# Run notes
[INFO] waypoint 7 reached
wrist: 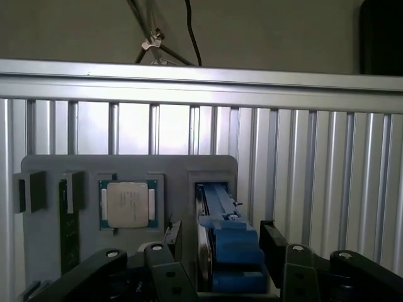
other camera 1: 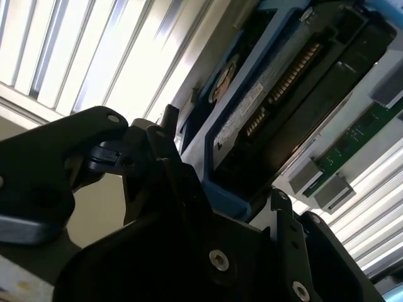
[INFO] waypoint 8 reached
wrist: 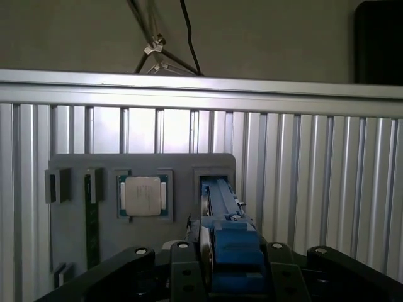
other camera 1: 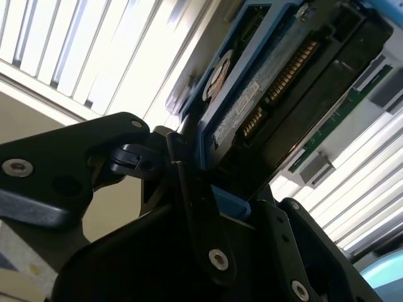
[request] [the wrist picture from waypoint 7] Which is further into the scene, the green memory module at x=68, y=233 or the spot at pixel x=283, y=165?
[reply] the spot at pixel x=283, y=165
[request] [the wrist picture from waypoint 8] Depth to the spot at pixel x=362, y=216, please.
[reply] 30.8cm
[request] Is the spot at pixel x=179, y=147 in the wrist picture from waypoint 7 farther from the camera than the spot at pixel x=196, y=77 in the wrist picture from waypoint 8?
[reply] no
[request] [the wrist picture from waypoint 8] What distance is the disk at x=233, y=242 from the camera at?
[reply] 11.4cm
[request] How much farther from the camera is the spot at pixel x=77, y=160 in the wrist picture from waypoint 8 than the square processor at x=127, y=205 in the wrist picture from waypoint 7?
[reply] 4.4cm
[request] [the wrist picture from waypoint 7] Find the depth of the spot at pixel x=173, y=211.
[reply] 24.5cm
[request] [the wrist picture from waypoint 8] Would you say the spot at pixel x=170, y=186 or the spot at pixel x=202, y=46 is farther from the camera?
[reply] the spot at pixel x=202, y=46
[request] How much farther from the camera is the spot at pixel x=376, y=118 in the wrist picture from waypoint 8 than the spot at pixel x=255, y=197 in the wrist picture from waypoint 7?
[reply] 5.2cm
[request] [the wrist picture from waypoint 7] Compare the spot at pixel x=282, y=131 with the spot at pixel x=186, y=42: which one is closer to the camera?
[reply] the spot at pixel x=282, y=131
